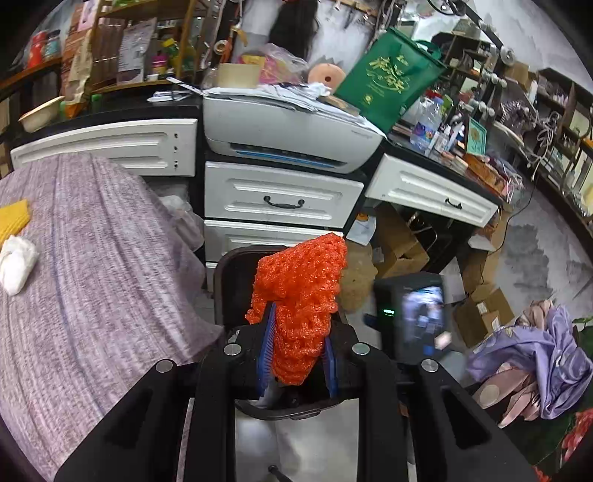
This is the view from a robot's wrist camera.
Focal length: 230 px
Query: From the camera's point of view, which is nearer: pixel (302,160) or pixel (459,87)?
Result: pixel (302,160)
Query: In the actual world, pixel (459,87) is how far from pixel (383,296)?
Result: roughly 2.368 metres
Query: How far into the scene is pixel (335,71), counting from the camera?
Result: roughly 0.618 metres
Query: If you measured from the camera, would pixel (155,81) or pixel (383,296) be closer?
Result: pixel (383,296)
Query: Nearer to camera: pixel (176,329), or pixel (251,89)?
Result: pixel (176,329)
